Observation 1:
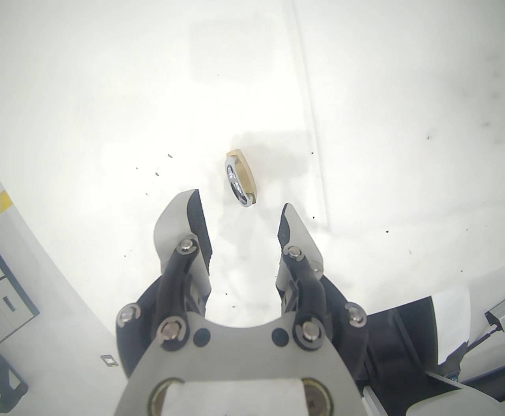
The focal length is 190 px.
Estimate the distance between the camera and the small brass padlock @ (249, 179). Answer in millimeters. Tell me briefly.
The camera is 157 millimeters from the small brass padlock @ (249, 179).
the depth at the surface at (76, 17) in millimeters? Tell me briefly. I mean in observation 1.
Its depth is about 146 millimeters.
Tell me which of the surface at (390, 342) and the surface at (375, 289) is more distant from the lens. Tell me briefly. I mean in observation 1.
The surface at (390, 342) is the more distant one.
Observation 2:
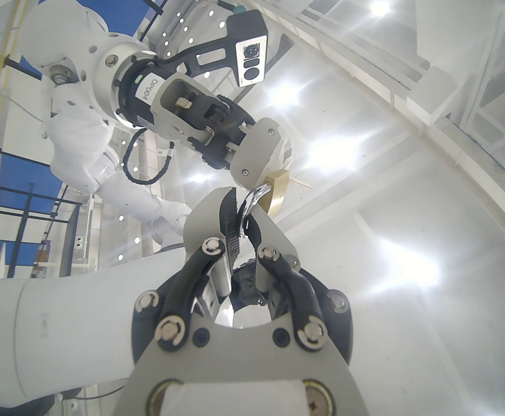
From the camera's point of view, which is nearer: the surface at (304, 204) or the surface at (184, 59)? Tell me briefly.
The closer one is the surface at (184, 59).
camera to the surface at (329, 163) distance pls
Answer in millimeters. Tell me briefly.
I'd estimate 6708 millimeters.
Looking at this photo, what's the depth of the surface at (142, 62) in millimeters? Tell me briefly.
159 millimeters from the camera.
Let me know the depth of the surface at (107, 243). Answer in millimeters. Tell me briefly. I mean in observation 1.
Roughly 214 millimeters.
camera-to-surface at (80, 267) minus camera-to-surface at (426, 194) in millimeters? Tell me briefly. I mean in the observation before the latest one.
Approximately 71 millimeters.
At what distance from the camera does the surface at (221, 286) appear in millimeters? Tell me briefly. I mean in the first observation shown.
Roughly 216 millimeters from the viewpoint.
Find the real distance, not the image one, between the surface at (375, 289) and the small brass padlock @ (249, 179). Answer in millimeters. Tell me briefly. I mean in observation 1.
approx 184 millimeters
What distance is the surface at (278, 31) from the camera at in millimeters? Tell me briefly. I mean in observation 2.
7151 millimeters, roughly.
